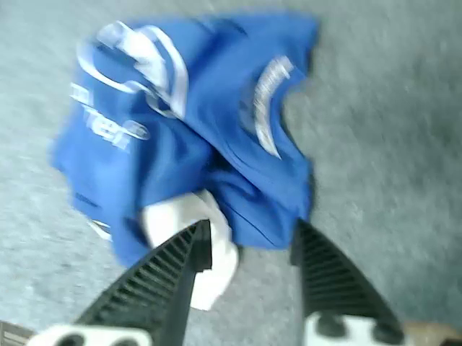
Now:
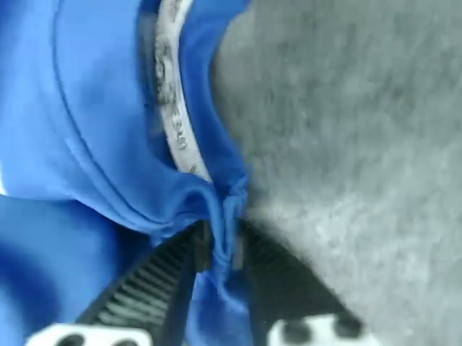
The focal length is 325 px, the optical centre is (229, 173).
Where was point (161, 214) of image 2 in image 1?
[232, 140]
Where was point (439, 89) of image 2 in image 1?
[378, 115]
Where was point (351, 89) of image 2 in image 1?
[335, 108]
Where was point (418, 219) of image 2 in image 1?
[362, 184]
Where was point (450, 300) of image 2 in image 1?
[377, 242]
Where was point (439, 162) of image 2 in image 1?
[375, 153]
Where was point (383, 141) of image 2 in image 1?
[348, 137]
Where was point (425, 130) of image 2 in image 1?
[369, 135]
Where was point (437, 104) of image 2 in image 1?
[376, 123]
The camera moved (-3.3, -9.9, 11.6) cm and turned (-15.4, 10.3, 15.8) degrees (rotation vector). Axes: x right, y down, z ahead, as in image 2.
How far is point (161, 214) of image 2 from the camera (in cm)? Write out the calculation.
Match in image 1: (232, 140)
Lens distortion: small
Corrected for the turn = (232, 140) rotated by (15.4, -10.3, -15.8) degrees = (149, 55)
Disparity in y = 55 - 214 = -159 px
Pixels from centre = 55 - 173 = -118 px
Depth = (focal length × move down - pixels from centre × move ahead) / disparity = (325 × (-9.9) - (-118) × 11.6) / (-159) = (-3217.5 - (-1368.8)) / (-159) = -1848.7 / (-159) = 11.6 cm
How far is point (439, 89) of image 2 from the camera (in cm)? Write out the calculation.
Match in image 1: (378, 115)
Lens distortion: small
Corrected for the turn = (378, 115) rotated by (15.4, -10.3, -15.8) degrees = (290, -8)
Disparity in x = 290 - 439 = -149 px
Pixels from centre = 290 - 229 = 61 px
Depth = (focal length × move right - pixels from centre × move ahead) / disparity = (325 × (-3.3) - 61 × 11.6) / (-149) = (-1072.5 - 707.6) / (-149) = -1780.1 / (-149) = 11.9 cm
